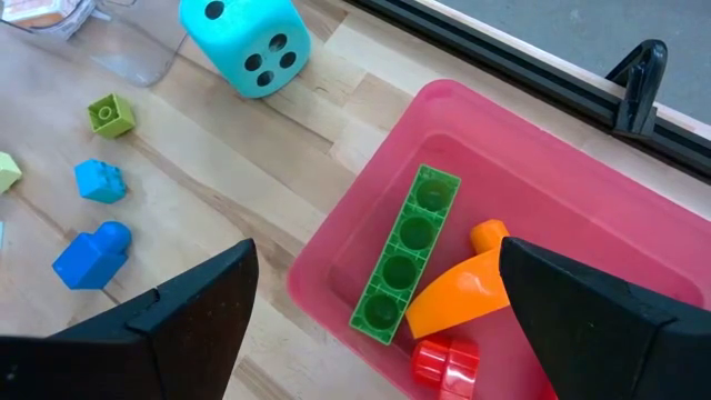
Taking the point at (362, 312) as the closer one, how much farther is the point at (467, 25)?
About 6.8 centimeters
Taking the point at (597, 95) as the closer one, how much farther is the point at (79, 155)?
About 7.9 centimeters
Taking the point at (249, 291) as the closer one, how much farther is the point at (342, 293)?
About 19.9 centimeters
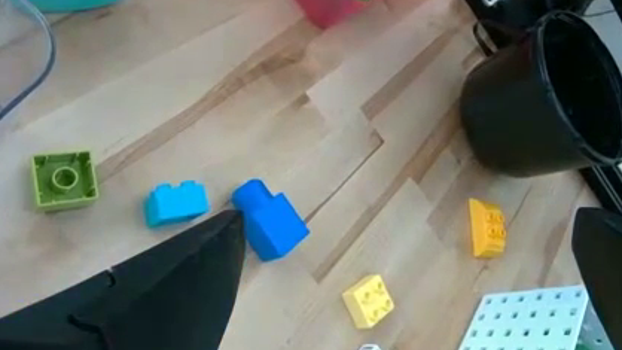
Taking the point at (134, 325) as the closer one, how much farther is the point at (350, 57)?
About 41.6 centimeters
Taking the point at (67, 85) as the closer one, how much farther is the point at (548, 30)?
About 15.4 centimeters
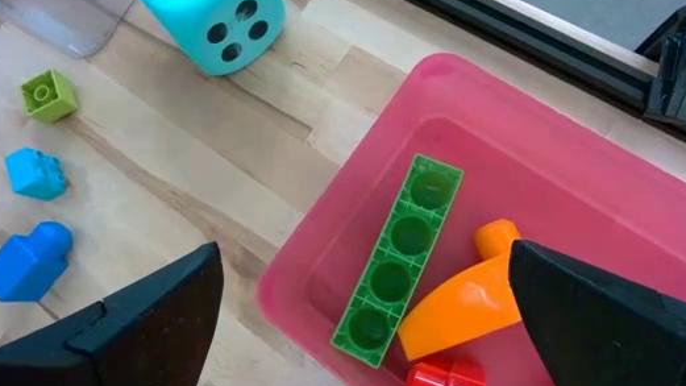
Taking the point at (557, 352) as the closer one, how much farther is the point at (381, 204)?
About 21.8 centimeters
